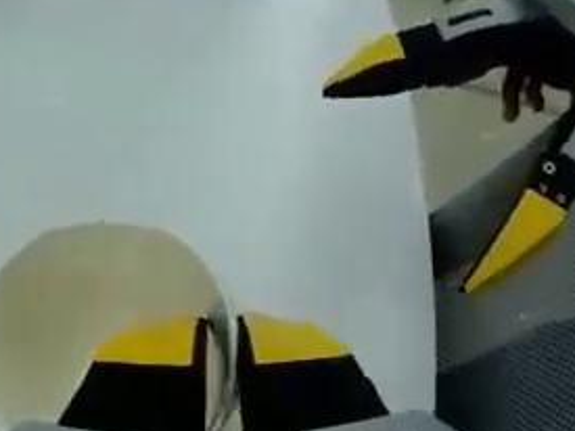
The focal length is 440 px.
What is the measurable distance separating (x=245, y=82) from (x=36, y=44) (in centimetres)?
20.3

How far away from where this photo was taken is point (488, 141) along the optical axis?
1.86 meters

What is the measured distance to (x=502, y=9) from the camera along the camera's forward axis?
200 millimetres

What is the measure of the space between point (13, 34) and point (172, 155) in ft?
0.75

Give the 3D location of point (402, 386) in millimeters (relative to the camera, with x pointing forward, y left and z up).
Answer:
(238, -68, -100)

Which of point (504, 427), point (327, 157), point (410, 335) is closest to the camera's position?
point (504, 427)

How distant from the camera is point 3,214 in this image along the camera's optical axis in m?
0.24

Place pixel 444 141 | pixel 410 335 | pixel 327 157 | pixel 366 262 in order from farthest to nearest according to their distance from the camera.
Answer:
1. pixel 444 141
2. pixel 327 157
3. pixel 366 262
4. pixel 410 335

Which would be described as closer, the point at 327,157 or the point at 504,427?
the point at 504,427

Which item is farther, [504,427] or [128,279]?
[504,427]

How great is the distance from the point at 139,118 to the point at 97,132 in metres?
0.04

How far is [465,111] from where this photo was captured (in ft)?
6.45

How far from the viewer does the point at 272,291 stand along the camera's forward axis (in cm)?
25.8

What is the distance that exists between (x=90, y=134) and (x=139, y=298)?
20.8 cm

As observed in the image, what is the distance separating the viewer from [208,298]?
0.435 ft

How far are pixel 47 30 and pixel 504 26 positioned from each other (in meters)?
0.40

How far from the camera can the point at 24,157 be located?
26.6 cm

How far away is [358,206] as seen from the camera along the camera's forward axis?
0.31 meters

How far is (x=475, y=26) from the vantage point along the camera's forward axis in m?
0.20

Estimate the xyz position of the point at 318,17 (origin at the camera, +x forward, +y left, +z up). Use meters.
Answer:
(0.478, -0.041, 0.226)

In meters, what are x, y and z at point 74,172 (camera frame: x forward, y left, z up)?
(0.271, 0.142, 0.024)

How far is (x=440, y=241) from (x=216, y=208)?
0.16m

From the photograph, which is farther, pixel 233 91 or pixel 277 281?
pixel 233 91
